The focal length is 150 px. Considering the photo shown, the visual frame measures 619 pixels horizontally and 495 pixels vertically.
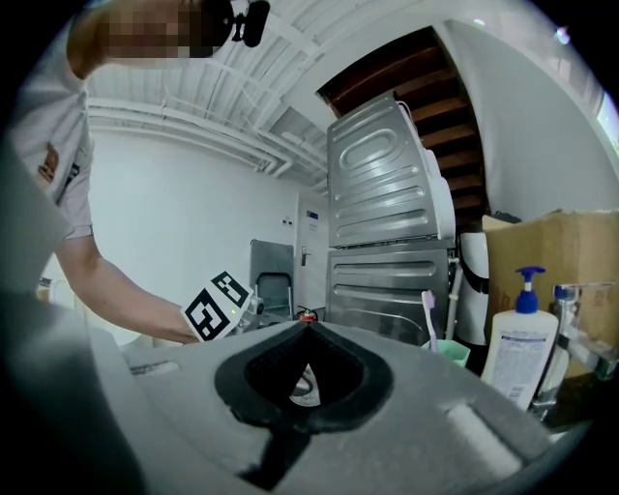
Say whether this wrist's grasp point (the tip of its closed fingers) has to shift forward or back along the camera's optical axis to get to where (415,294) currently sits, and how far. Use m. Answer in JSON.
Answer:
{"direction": "forward", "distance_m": 0.314}

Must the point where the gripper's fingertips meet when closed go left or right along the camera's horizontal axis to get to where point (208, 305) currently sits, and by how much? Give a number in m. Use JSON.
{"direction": "left", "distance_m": 0.111}

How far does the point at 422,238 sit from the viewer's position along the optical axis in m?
0.433

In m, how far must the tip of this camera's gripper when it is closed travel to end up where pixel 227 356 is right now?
0.064

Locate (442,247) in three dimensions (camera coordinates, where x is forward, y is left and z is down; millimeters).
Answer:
(378, -426, 7)

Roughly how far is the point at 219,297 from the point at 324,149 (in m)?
2.567

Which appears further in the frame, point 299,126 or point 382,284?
point 299,126

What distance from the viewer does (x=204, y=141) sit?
1.431 meters

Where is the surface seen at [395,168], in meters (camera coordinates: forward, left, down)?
(0.516, -0.349, -0.321)

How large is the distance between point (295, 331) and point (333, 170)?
0.843 m

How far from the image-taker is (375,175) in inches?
22.80

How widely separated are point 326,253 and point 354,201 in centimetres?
241.3

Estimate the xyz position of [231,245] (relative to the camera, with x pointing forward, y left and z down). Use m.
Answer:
(1.709, 1.001, -0.009)

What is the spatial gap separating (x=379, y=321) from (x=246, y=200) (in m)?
2.074

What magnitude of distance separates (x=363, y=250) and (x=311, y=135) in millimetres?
2071

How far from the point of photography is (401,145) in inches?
19.44

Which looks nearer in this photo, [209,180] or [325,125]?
[325,125]

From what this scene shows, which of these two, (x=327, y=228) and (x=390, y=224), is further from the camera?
(x=327, y=228)

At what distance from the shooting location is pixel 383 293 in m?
0.505

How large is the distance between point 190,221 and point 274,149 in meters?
1.455

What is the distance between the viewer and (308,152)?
1904mm

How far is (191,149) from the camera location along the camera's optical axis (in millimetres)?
1406

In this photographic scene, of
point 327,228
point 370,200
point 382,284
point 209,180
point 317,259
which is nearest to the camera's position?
point 382,284

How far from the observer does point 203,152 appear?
1518mm

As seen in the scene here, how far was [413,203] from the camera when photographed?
0.460 m

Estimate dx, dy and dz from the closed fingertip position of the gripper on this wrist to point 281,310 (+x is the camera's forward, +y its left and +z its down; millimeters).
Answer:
(1756, 387, 831)

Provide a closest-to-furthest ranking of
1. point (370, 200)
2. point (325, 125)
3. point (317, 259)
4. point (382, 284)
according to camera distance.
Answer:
point (382, 284)
point (370, 200)
point (325, 125)
point (317, 259)
